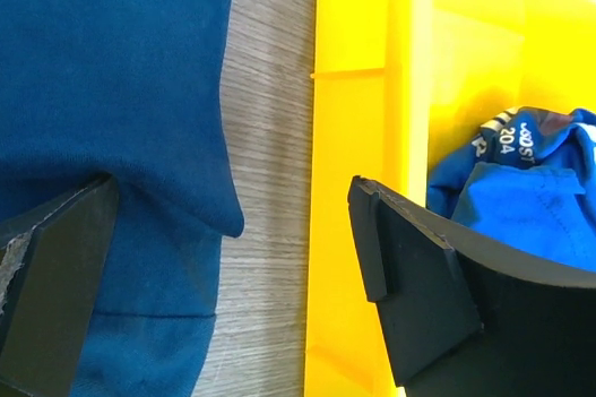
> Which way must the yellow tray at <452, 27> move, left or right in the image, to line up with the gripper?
Left
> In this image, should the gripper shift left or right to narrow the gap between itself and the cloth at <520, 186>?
Right
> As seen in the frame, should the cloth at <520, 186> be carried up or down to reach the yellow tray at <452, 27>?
Up
